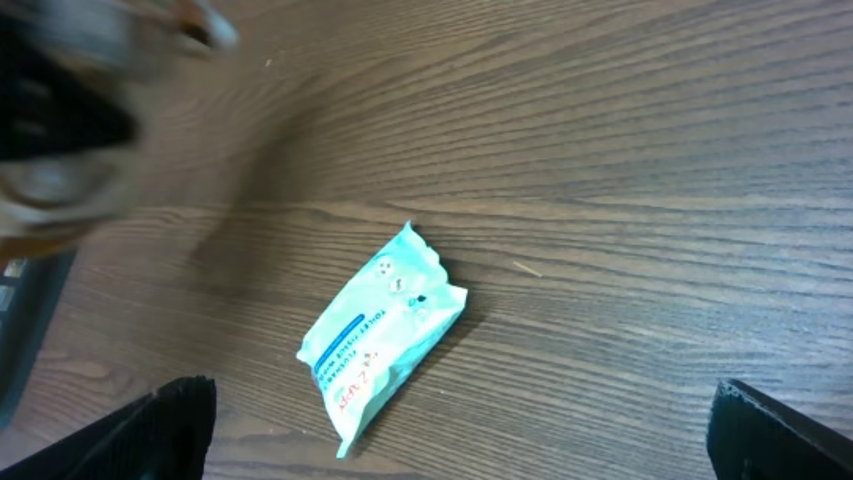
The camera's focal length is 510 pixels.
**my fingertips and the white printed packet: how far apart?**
20.9 cm

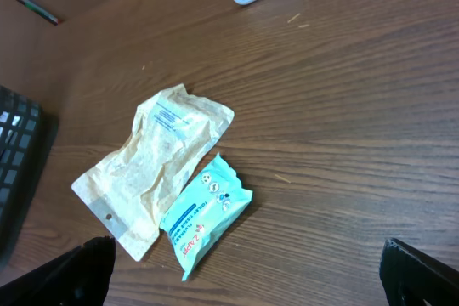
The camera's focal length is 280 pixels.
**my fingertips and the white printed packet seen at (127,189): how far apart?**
33.2 cm

